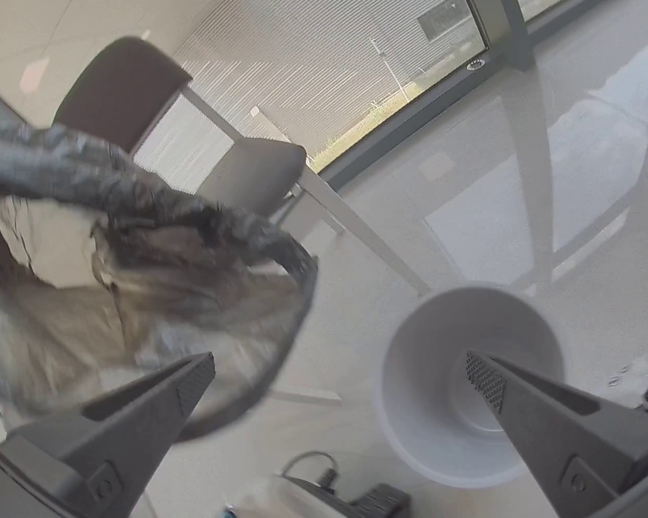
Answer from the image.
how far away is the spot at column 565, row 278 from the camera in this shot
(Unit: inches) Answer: I'd estimate 15.5 in.
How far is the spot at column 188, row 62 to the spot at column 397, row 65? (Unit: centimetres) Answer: Somewhere around 68.4 cm.
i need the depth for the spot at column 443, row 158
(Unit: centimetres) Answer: Close to 71.2 cm.
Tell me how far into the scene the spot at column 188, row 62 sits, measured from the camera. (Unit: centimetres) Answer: About 64.3 cm.
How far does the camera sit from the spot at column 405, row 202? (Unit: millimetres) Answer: The spot at column 405, row 202 sits about 742 mm away.
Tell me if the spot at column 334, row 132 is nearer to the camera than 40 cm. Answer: Nope.
